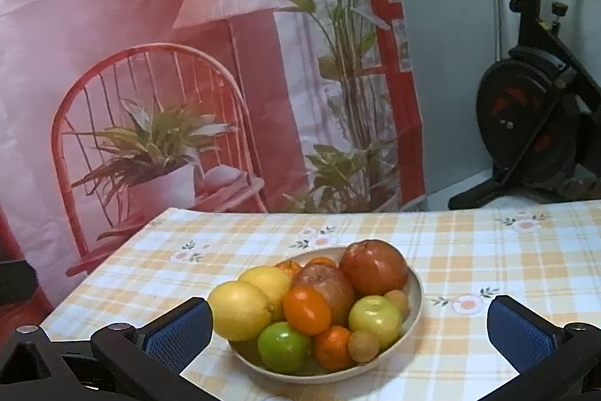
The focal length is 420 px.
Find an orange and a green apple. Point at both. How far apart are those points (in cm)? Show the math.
Orange: at (330, 348), depth: about 33.5 cm
Green apple: at (374, 314), depth: about 35.0 cm
Gap across the image: about 4.5 cm
Depth gap = 35.0 - 33.5 = 1.5 cm
Distance = sqrt(gap across the image^2 + depth gap^2) = sqrt(4.5^2 + 1.5^2) = 4.7 cm
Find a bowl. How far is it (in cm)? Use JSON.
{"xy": [245, 350], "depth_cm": 35.9}
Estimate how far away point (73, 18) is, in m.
0.571
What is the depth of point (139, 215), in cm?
75.2
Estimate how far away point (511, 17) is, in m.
1.522
